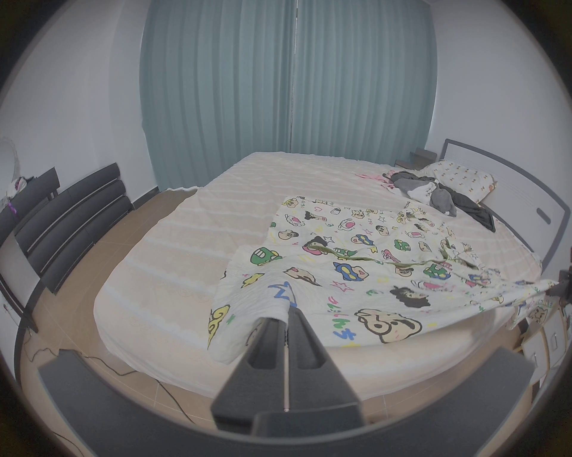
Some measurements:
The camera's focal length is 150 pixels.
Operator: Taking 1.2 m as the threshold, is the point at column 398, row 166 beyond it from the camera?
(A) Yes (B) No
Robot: A
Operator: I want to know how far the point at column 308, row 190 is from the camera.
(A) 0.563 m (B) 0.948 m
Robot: A
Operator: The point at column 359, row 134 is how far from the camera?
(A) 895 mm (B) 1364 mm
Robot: B
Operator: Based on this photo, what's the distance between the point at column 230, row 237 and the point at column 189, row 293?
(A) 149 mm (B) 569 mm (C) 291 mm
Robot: A
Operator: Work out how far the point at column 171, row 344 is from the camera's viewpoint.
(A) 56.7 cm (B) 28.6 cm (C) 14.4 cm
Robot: C
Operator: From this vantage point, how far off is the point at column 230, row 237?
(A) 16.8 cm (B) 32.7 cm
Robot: B
